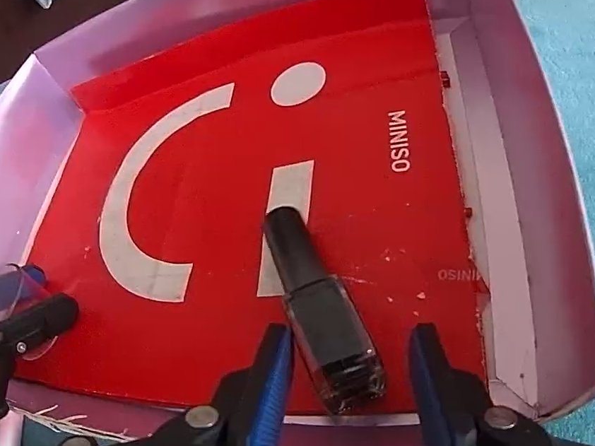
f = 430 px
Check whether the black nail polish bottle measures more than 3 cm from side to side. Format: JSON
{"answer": false}
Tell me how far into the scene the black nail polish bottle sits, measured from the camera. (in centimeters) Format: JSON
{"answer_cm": 11.9}
